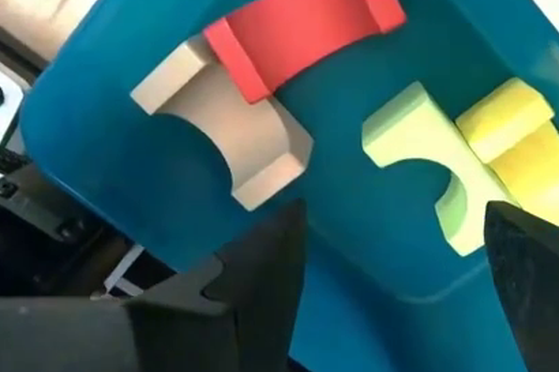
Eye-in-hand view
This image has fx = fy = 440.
Prompt: Which one's closer to the fingers, the pale green curved block at (409, 131) or the red arch block at (336, 7)? Tell me briefly.
Response: The pale green curved block is the closer one.

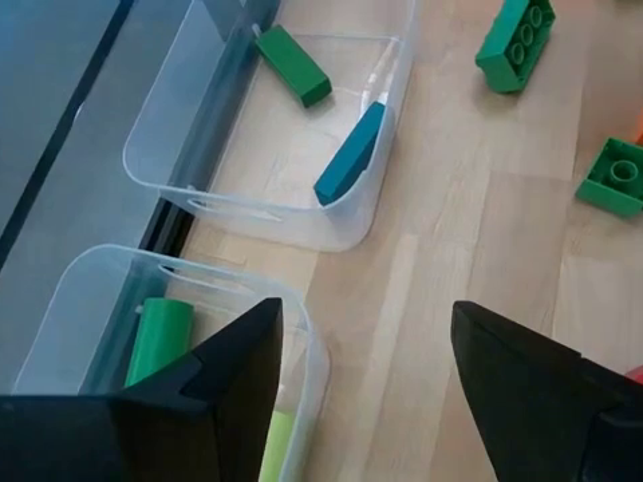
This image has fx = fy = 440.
Prompt: Which one's closer to the fingers, the green cylinder at (162, 340) or the green block at (517, 38)? Tell me briefly.
Response: The green cylinder is the closer one.

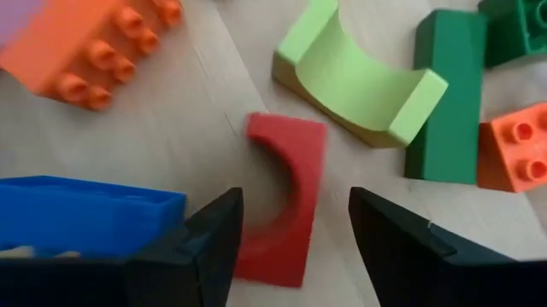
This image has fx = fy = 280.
Prompt: Which one's closer to the fingers, the red arched block at (272, 257) or the orange square block at (511, 163)? Tell me briefly.
Response: The red arched block is the closer one.

